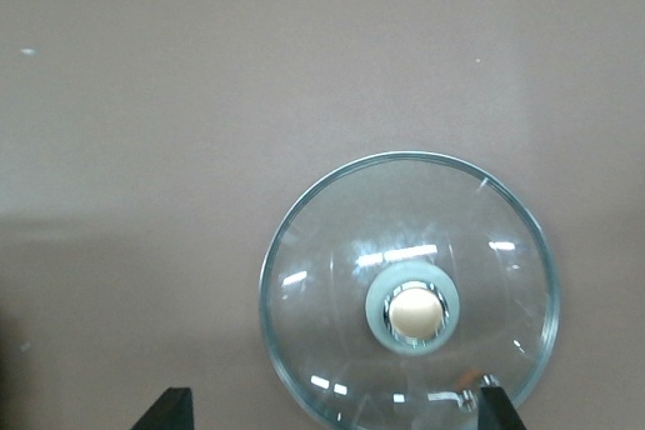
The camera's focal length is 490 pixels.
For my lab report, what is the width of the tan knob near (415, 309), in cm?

3.9 cm

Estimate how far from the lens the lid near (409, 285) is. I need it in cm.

35.2 cm

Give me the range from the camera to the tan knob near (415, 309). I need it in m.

0.343 m

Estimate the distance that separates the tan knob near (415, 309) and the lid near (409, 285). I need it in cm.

1.8 cm

